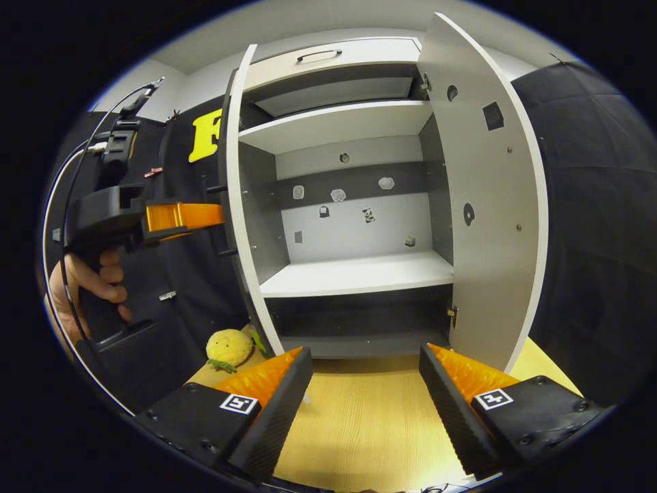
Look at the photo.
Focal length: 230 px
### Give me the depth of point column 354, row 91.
53.7cm.

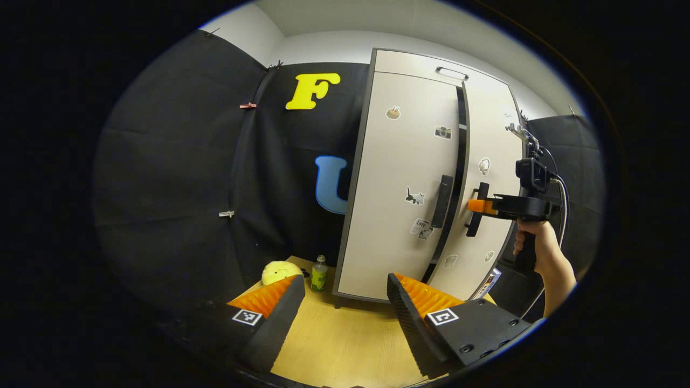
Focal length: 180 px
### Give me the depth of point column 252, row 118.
79.4cm.

